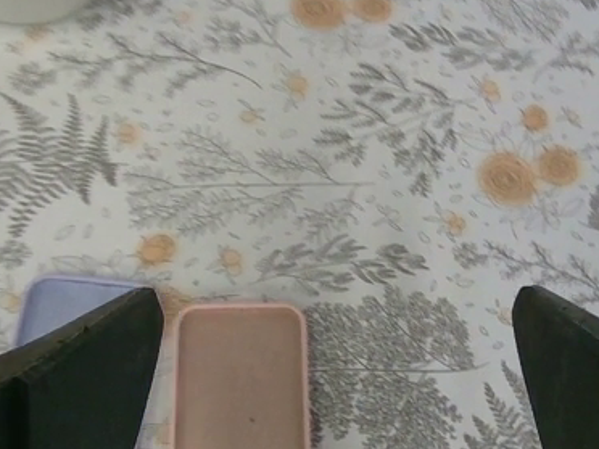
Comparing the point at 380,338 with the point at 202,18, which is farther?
the point at 202,18

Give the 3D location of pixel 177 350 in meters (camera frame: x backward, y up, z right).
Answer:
(-0.365, -0.072, -0.069)

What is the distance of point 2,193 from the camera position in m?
0.392

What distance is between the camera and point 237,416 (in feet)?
1.165

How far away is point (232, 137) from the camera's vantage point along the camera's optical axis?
0.416 m

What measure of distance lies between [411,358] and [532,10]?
11.22 inches

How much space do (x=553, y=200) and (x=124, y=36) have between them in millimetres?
312

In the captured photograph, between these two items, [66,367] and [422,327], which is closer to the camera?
[66,367]

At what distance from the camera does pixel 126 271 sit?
1.251 feet

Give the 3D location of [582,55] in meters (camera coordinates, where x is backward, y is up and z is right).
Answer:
(-0.462, 0.128, 0.213)

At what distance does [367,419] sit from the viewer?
1.193 feet

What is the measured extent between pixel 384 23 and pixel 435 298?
0.205 metres

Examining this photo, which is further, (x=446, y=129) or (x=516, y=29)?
(x=516, y=29)

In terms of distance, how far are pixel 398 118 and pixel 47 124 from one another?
0.751 ft

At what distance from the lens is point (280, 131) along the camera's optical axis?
42.0cm

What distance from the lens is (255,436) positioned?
352 mm

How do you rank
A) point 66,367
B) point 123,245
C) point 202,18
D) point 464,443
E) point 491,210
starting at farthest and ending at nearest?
1. point 202,18
2. point 491,210
3. point 123,245
4. point 464,443
5. point 66,367

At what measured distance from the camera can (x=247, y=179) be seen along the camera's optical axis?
0.407 m

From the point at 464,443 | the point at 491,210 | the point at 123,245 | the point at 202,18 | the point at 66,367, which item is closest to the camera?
the point at 66,367

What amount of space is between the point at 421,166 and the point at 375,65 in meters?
0.082

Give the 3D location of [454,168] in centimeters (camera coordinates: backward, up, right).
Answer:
(-42.1, 3.8, 10.5)

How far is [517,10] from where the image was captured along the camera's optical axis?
470mm
